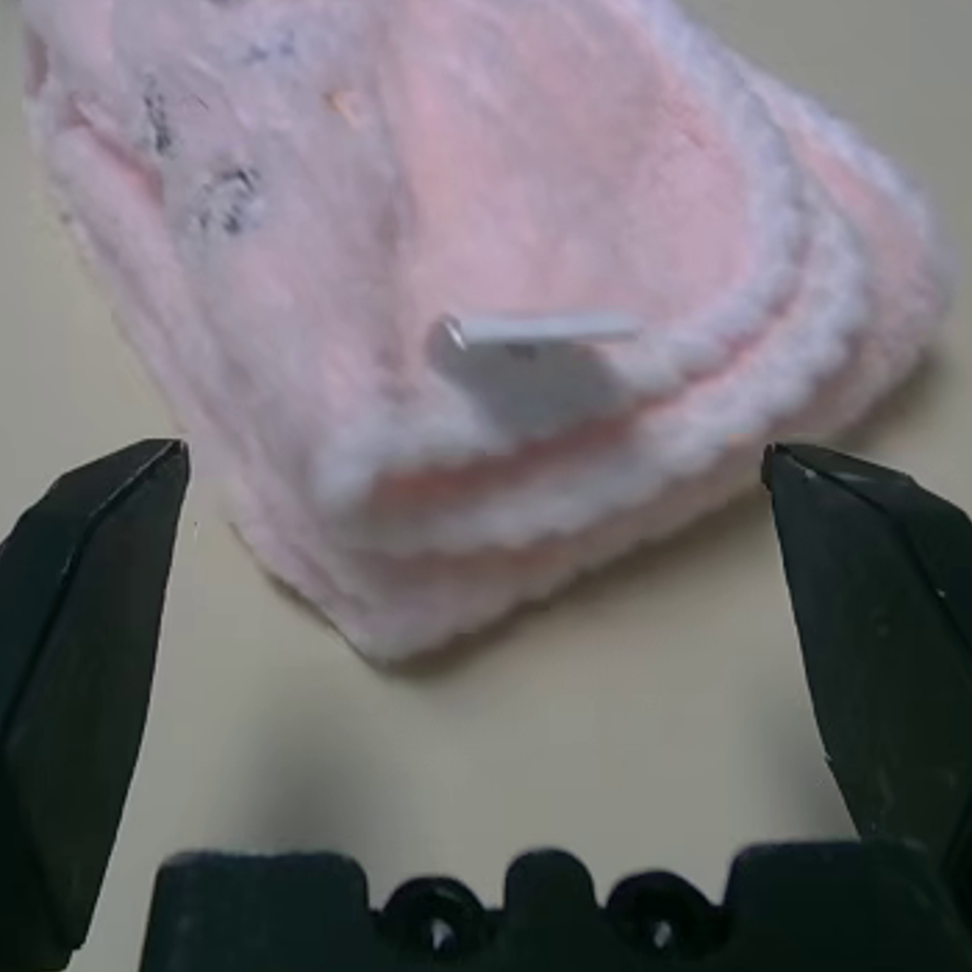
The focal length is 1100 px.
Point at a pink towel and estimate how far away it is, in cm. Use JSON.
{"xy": [417, 104], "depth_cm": 20.9}
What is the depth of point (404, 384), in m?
0.172
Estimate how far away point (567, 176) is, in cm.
20.2
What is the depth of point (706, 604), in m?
0.177
